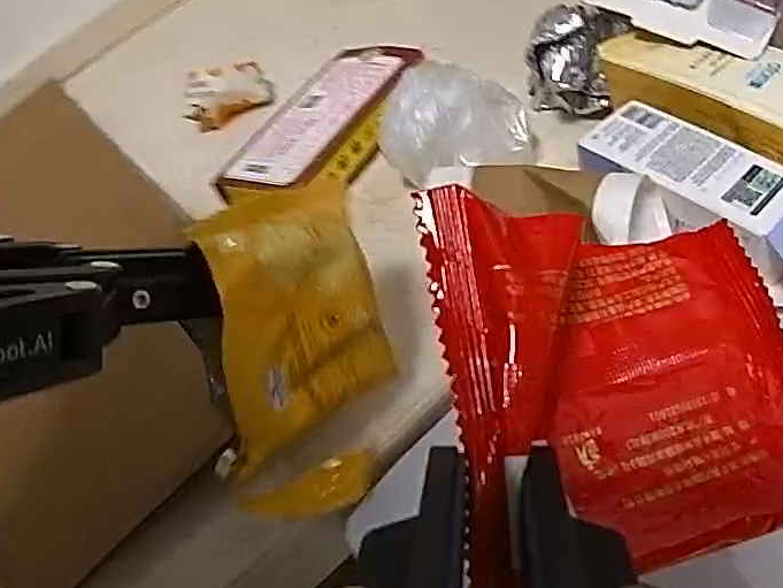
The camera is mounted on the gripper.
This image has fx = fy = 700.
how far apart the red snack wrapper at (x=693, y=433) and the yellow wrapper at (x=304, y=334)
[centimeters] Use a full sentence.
Taking depth into account, the red snack wrapper at (x=693, y=433) and the yellow wrapper at (x=304, y=334) are 11.6 cm apart.

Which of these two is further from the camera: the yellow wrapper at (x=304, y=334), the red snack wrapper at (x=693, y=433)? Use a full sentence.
Of the two, the yellow wrapper at (x=304, y=334) and the red snack wrapper at (x=693, y=433), the farther is the yellow wrapper.

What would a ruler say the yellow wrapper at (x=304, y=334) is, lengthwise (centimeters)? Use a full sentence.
The longest measurement of the yellow wrapper at (x=304, y=334) is around 7.1 cm.

